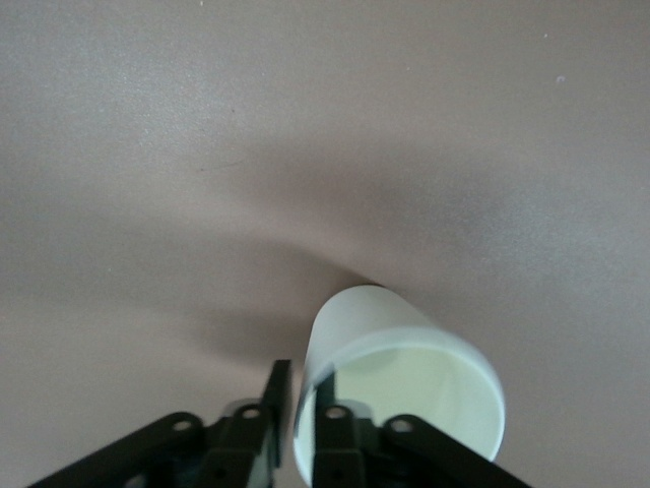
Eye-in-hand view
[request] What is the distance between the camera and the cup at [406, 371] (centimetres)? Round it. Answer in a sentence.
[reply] In camera coordinates, the cup at [406, 371] has a depth of 20 cm.
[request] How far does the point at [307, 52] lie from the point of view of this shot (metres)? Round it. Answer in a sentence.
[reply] The point at [307, 52] sits 0.18 m from the camera.
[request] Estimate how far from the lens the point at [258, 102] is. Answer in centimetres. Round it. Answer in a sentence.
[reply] From where the picture was taken, the point at [258, 102] is about 19 cm away.
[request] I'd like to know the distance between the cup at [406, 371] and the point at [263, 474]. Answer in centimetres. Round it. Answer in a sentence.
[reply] Measured in 3D, the distance from the cup at [406, 371] to the point at [263, 474] is 11 cm.
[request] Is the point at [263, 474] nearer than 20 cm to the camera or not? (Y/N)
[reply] Y
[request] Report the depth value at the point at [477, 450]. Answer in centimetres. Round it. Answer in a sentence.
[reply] Seen from the camera, the point at [477, 450] lies at a depth of 15 cm.
